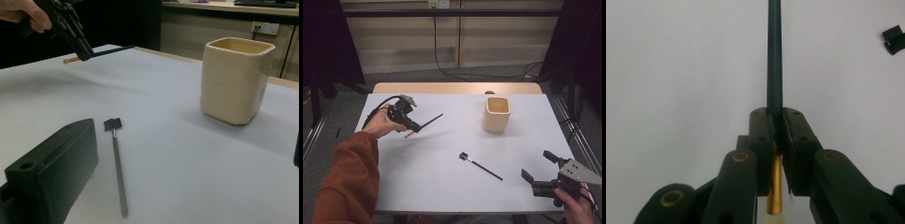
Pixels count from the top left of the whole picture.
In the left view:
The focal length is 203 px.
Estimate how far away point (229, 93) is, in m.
0.28
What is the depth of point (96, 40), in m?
1.05
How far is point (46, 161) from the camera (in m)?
0.05
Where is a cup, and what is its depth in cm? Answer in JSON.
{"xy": [236, 79], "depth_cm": 26.3}
